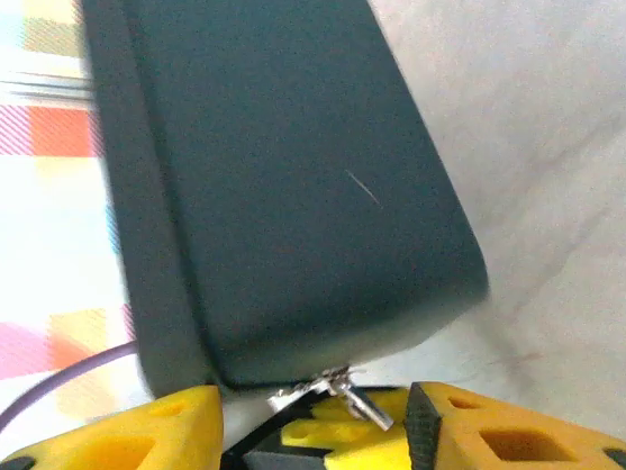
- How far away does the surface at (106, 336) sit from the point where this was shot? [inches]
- 28.8 inches
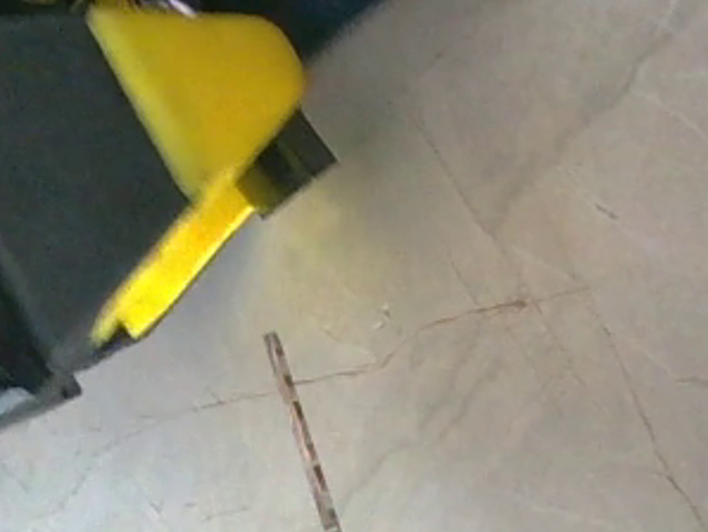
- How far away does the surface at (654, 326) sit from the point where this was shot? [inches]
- 6.0 inches
